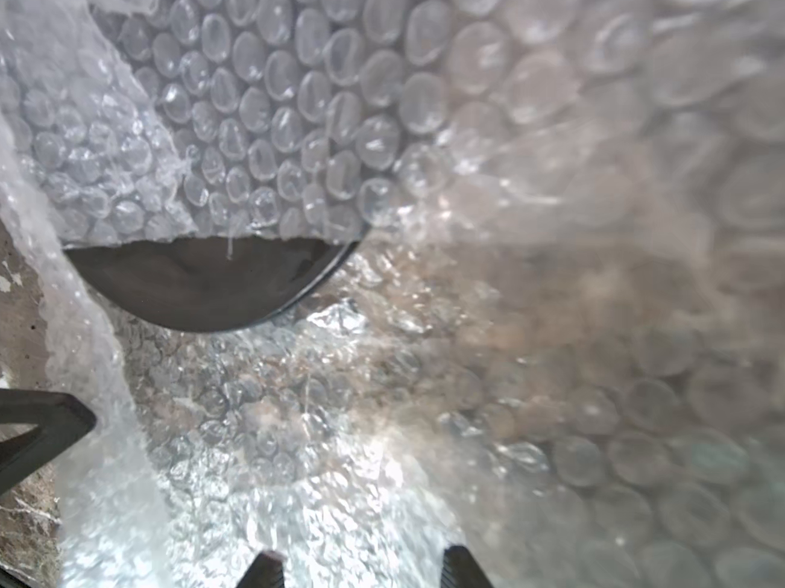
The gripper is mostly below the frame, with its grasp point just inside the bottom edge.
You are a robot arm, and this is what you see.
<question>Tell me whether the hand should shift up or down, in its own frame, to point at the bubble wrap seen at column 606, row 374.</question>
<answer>up</answer>
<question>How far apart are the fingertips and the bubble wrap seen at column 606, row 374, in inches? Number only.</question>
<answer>2.8</answer>
